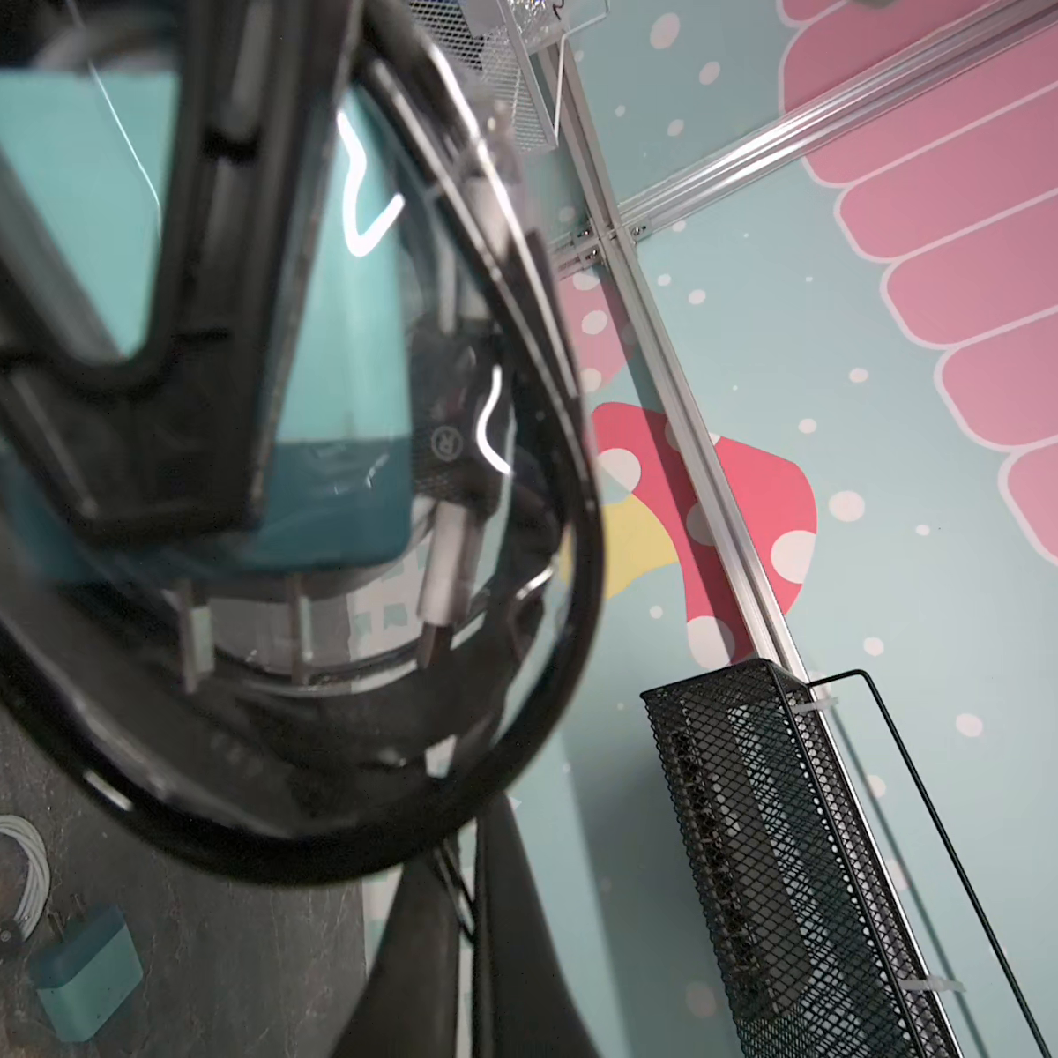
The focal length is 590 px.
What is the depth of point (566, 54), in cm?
57.1
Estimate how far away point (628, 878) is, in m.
0.514
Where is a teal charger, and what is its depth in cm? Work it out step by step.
Pixel: (88, 972)
Opposite edges: (61, 941), (118, 1008)
Span in the image = sqrt((118 - 61)**2 + (1008 - 941)**2) = 88 px
True span ~ 5.0 cm
Distance = focal length * true span / span in the image = 590 * 5.0 / 88 = 33.5 cm
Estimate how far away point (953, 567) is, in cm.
48.7
